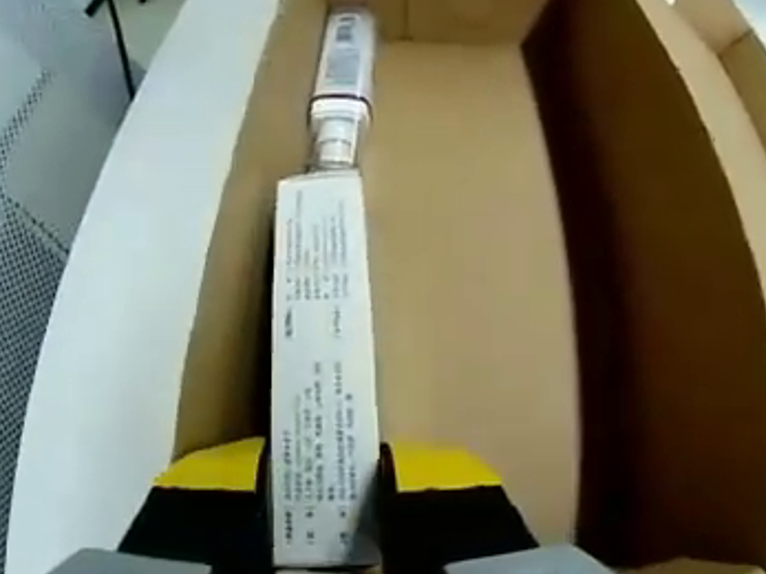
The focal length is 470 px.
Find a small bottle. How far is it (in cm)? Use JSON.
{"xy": [341, 102], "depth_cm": 21.2}
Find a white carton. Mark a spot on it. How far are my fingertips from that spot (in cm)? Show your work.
Where the fingertips would meet: pixel (364, 428), depth ≈ 12.8 cm
White carton: pixel (321, 312), depth ≈ 12.3 cm
Ahead = object depth − fingertip depth = 12.3 − 12.8 = -0.5 cm
Right of the fingertips ≈ -1.3 cm
Down from the fingertips ≈ -3.6 cm
Straight-line distance = √(ahead² + right² + down²) = √((-0.5)² + (-1.3)² + (-3.6)²) = 3.9 cm
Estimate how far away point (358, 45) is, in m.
0.232
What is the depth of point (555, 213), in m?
0.202
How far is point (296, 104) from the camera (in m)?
0.196
